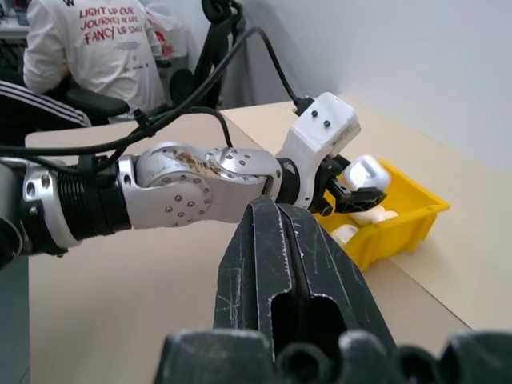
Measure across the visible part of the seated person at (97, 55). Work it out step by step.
Real span ≈ 47.3 cm
Edge pixels: (23, 55), (158, 55)
Span in the image = 158 − 23 = 135 px
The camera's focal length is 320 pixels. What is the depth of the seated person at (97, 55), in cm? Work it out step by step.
Depth = focal length × real span / span in the image = 320 × 47.3 / 135 = 112.1 cm
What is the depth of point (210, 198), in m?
0.248
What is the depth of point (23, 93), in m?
0.999
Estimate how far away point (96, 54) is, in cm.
108.9
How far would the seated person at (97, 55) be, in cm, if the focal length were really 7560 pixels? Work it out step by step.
Depth = focal length × real span / span in the image = 7560 × 47.3 / 135 = 2648.8 cm
